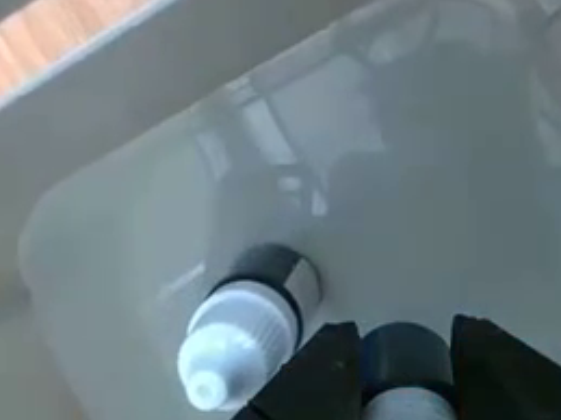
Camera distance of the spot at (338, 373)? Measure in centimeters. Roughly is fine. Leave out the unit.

8

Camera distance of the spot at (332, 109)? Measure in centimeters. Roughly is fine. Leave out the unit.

14

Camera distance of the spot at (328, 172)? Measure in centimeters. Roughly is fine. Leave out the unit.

14

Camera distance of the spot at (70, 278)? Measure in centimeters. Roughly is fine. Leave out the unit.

16

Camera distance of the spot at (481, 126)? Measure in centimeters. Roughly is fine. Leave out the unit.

13

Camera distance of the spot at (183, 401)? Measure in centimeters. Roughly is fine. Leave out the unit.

15

